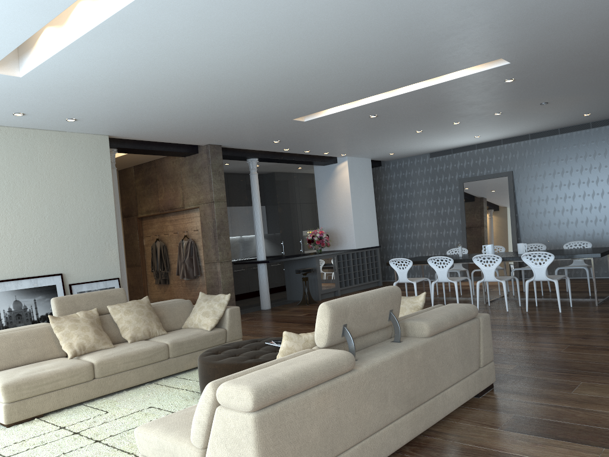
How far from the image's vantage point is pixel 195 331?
19.2ft

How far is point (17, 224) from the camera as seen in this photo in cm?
644

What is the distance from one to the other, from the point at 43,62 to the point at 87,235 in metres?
3.11

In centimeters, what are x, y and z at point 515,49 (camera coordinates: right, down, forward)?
(212, -180, 528)

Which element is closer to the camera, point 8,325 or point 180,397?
point 180,397

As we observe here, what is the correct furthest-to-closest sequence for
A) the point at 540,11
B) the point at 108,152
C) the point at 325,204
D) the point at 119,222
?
1. the point at 325,204
2. the point at 119,222
3. the point at 108,152
4. the point at 540,11

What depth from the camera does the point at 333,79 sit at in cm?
575

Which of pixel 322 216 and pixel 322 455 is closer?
pixel 322 455

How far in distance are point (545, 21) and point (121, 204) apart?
851 cm

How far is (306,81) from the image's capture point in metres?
5.72

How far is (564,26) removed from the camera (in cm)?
477

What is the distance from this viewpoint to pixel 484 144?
1149 centimetres

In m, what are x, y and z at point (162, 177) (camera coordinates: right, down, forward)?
(-2.62, -0.94, 9.70)

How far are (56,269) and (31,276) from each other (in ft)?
1.06

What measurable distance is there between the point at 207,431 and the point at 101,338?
315 centimetres

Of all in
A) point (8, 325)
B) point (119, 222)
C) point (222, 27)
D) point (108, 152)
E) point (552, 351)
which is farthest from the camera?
point (119, 222)

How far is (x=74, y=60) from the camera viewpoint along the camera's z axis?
14.7 feet

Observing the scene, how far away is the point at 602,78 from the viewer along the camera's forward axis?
6.79 meters

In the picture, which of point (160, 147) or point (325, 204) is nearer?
point (160, 147)

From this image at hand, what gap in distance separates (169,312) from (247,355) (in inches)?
74.9

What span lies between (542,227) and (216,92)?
7.81 meters

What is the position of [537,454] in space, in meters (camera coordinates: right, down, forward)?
(1.30, 1.26, 2.93)

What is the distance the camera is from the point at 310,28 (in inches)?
168
